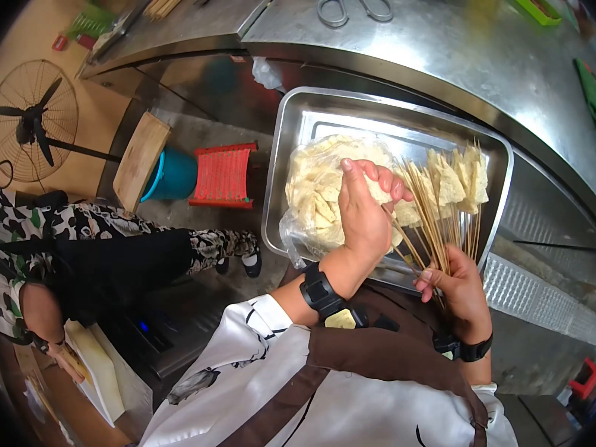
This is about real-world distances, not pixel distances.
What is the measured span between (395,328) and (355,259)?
0.10 meters

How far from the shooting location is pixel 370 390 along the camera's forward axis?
0.523 feet

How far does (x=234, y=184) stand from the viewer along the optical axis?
829 mm

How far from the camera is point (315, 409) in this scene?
0.13 m

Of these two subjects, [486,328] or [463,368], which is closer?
[486,328]

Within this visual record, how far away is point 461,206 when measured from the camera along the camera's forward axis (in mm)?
276

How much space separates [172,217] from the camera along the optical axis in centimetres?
130.6

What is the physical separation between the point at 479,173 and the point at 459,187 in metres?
0.04

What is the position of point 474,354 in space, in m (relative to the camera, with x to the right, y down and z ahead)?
(0.259, 0.200, 0.222)

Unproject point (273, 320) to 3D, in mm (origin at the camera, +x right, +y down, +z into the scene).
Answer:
(-31, 120, 264)

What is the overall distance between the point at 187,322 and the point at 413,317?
0.72m

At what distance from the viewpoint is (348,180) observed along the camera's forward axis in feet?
0.81

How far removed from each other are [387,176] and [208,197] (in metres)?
0.78

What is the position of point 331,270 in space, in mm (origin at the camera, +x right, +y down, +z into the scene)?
(38, 54, 259)

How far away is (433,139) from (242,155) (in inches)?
26.58

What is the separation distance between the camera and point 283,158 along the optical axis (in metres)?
0.38

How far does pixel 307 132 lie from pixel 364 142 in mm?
103

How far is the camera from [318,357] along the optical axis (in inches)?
7.00

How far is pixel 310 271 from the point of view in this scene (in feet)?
0.90
